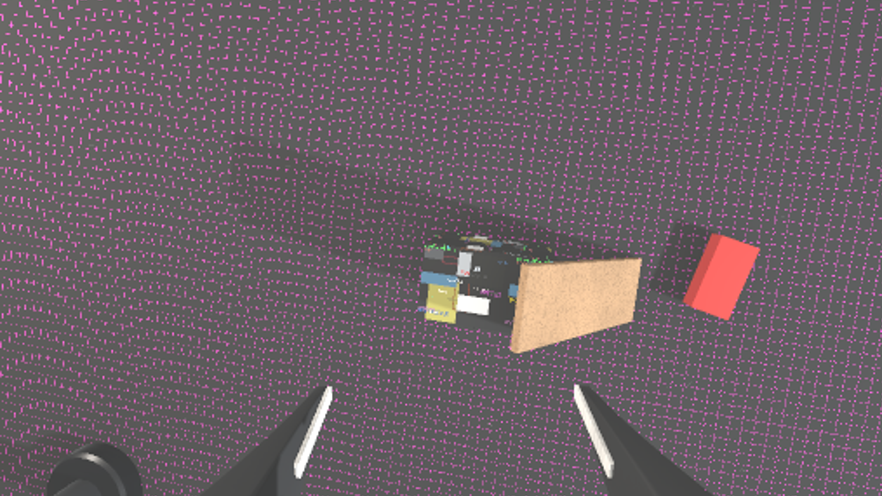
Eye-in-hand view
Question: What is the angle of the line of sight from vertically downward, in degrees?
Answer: 12

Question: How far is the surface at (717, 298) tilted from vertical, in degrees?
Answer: 90

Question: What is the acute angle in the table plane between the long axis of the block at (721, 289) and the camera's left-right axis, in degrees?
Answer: 70

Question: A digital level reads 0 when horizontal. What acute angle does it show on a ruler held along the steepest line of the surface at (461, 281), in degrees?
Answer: 0

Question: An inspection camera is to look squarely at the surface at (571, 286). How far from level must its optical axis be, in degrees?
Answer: 41

